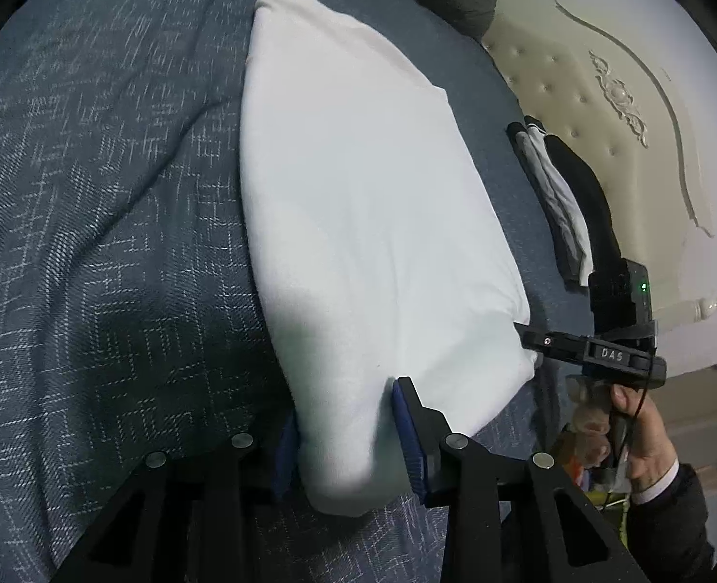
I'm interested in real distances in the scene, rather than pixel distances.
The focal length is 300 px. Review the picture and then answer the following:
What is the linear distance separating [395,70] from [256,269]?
0.783 ft

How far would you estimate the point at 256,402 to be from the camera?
10.5 cm

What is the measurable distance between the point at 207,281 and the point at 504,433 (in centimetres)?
24.5

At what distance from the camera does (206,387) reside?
9.4 centimetres

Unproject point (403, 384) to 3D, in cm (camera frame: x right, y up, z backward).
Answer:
(1.8, -3.7, -11.4)

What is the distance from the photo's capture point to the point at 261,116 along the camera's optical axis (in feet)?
0.433

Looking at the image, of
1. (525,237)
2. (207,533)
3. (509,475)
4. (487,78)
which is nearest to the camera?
(207,533)

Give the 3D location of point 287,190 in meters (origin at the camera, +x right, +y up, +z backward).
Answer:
(-0.031, 0.045, -0.125)

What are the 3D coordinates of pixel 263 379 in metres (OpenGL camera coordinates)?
(-0.037, -0.034, -0.110)

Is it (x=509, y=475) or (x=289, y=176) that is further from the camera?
(x=289, y=176)

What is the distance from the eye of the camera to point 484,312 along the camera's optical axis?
19.5cm

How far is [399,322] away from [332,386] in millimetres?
53

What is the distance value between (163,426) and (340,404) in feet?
0.212

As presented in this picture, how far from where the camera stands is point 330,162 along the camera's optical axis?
0.485 ft

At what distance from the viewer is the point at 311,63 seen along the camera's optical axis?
6.37 inches

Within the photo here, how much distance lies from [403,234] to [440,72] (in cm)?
41.1

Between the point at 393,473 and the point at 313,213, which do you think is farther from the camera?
the point at 313,213

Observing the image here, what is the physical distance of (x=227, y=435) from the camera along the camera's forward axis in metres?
0.093

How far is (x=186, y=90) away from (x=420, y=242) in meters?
0.159

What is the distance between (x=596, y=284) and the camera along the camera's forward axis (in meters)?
0.256

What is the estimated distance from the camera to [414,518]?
129 millimetres

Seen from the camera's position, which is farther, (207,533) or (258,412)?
(258,412)

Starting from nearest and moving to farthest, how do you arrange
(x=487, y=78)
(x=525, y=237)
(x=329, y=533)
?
(x=329, y=533), (x=525, y=237), (x=487, y=78)
